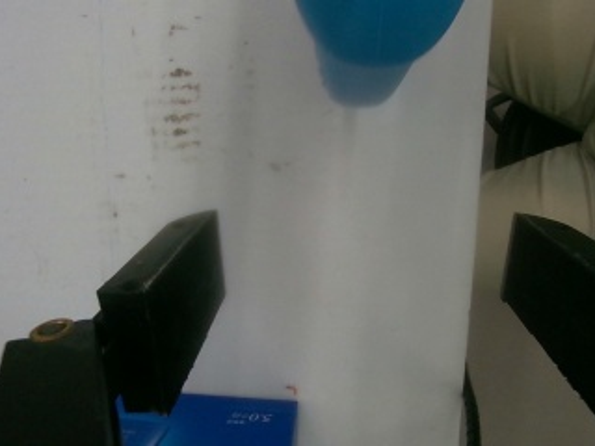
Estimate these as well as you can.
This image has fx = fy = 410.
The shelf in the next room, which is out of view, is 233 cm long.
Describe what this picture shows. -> Two black gripper jaws are held over a white surface with brownish marks, with a rounded blue object at the top, a flat blue item with pale print at the bottom, and beige upholstery on the right.
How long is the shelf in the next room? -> 233 cm
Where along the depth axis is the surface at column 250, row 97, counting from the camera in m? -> 0.32m
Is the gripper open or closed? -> The gripper is open, with its two jaws wide apart.
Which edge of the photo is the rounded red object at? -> The top edge, but it's blue, not red.
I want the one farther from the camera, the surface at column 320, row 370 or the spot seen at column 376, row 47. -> The surface at column 320, row 370
